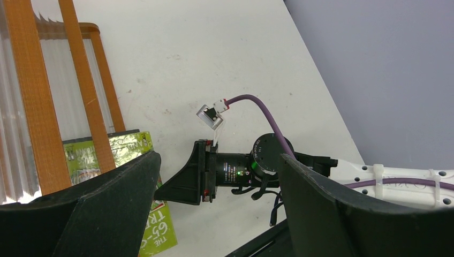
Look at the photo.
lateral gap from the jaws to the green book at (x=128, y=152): left by 6.2 inches
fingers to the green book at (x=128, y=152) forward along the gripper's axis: 5.2 inches
